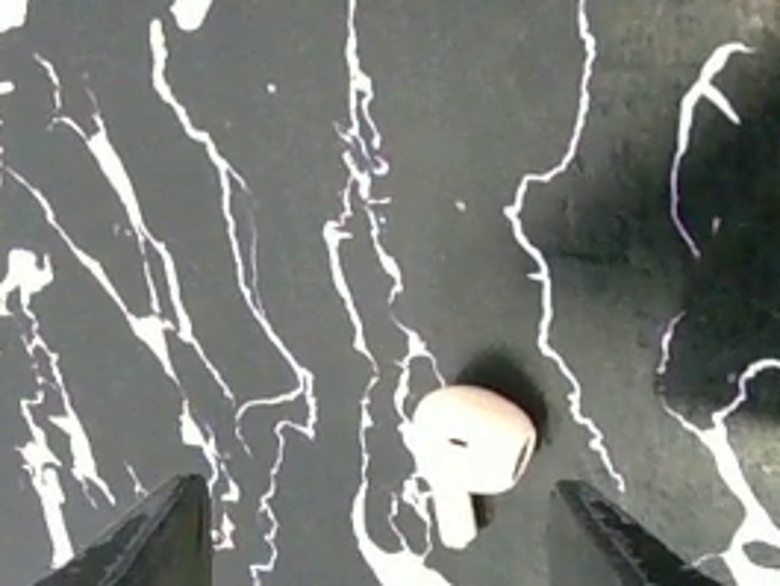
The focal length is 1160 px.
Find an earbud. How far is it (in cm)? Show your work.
Position in the image: (469, 434)
Edges: (409, 421), (501, 490)
Size in the image = √((501 − 409)² + (490 − 421)²) = 115 px
Physical size ≈ 1.7 cm
Depth = focal length × physical size ÷ size in the image = 1160 × 1.7 ÷ 115 = 17.1 cm
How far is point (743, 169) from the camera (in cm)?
14.2
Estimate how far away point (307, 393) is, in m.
0.20
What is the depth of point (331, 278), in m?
0.19
